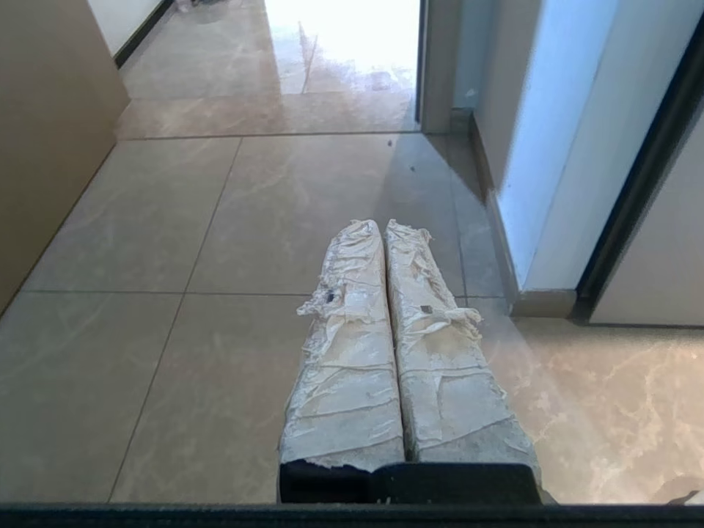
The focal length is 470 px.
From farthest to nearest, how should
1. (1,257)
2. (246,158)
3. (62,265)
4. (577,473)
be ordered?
(246,158), (62,265), (1,257), (577,473)

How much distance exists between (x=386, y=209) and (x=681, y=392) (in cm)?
69.6

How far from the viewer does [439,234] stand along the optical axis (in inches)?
43.54

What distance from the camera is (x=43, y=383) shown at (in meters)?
0.891

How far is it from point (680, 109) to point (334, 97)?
1.123 m

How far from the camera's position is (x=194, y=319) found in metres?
0.975

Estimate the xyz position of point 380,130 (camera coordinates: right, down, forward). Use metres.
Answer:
(0.083, -0.394, 1.404)

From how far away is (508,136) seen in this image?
991mm

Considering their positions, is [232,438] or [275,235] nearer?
[232,438]

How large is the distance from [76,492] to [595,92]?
97.0 cm

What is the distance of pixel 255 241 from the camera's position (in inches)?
44.19

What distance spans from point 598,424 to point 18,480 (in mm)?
971

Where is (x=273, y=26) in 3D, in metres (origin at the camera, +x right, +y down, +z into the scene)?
(-0.336, -1.003, 1.988)

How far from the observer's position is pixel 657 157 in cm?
65.0

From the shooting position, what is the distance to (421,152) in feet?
4.352

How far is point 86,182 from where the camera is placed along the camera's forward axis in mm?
1291

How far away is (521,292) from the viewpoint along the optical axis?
2.953 ft

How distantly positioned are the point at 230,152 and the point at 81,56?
481 mm

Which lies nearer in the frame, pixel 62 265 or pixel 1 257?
pixel 1 257

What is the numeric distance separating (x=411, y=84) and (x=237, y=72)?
25.23 inches

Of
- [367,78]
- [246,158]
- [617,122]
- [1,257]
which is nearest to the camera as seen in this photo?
[617,122]

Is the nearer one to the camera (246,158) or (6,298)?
(6,298)

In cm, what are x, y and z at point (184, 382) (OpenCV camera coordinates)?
(-31.6, 22.2, 87.8)
